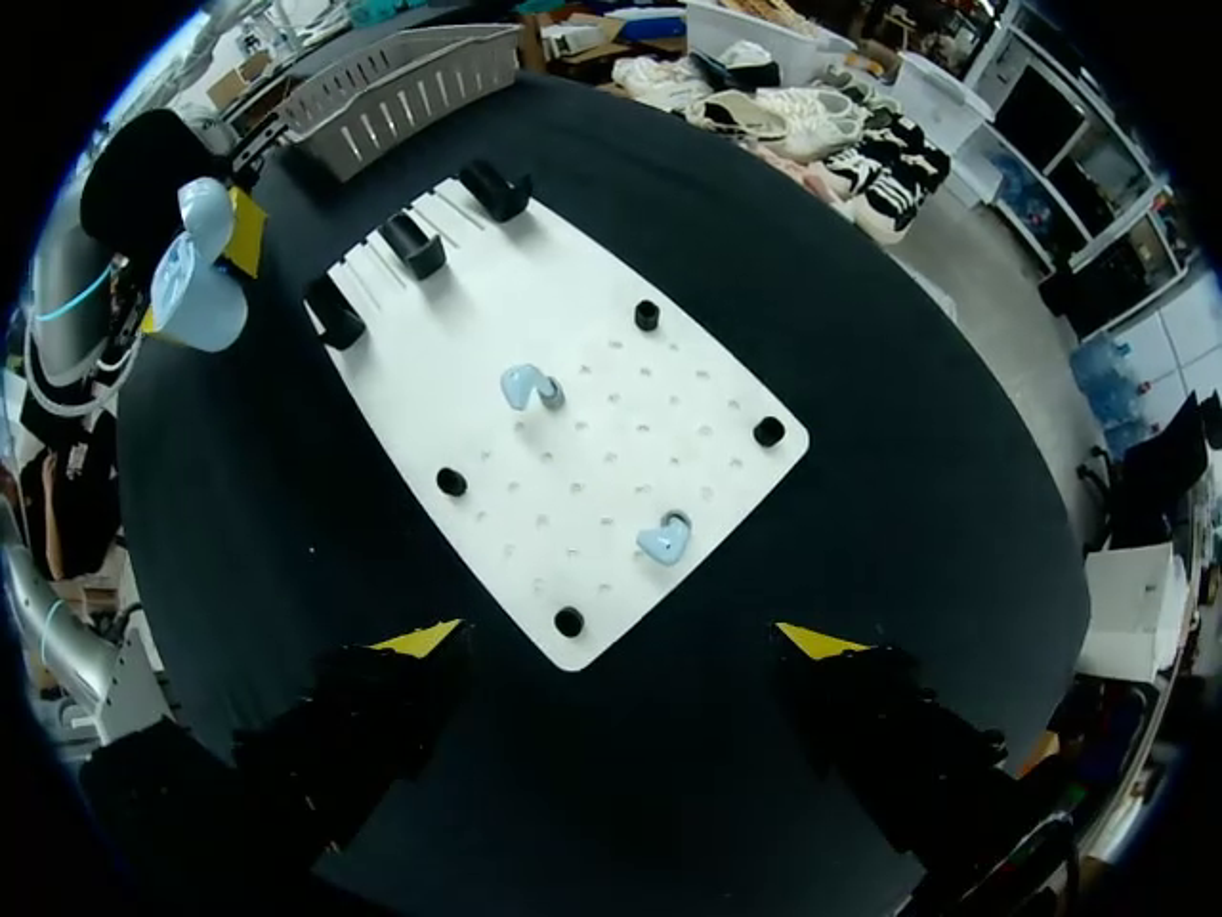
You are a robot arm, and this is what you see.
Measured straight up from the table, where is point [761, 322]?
Point [761, 322] is 0.0 centimeters above the table.
